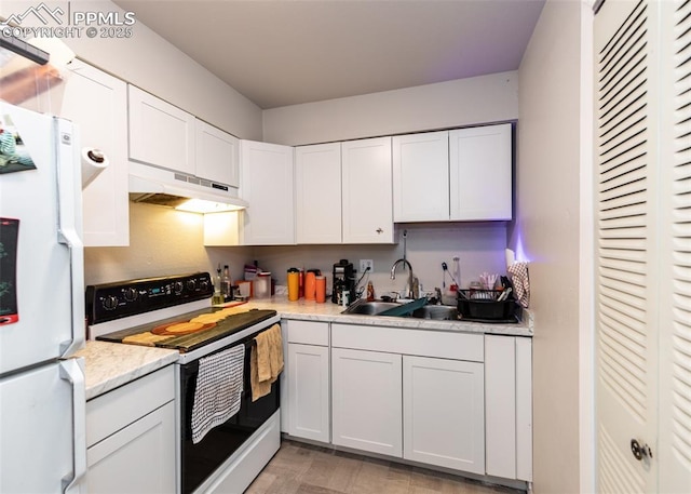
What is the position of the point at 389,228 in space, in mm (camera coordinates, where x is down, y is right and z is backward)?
(-137, 325, -2281)

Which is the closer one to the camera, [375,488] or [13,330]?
[13,330]

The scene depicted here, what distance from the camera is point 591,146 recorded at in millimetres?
986

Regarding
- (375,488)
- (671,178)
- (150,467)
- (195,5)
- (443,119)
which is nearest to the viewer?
(671,178)

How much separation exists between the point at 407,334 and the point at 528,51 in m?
1.77

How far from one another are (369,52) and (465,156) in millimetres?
917

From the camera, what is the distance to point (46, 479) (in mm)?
771

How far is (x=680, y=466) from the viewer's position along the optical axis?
59 centimetres

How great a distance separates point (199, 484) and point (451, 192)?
2171 mm

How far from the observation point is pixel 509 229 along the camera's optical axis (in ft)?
7.38

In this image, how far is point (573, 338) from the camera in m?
1.08

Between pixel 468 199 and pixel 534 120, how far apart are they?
2.10 feet

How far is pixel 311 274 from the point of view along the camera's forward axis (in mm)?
2564

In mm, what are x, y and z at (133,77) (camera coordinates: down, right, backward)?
(-865, -1083, -1564)

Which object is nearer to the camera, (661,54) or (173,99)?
(661,54)

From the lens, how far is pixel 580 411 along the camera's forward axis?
3.35 feet

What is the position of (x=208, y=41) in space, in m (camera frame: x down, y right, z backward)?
(-1.18, -0.78, -1.76)

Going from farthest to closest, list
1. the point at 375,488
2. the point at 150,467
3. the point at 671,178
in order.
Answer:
the point at 375,488 > the point at 150,467 > the point at 671,178

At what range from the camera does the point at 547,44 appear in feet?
4.50

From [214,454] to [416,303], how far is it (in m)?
1.45

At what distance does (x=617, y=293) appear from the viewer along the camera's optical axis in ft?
2.74

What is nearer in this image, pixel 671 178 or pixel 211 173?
pixel 671 178

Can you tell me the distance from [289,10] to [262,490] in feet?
8.39
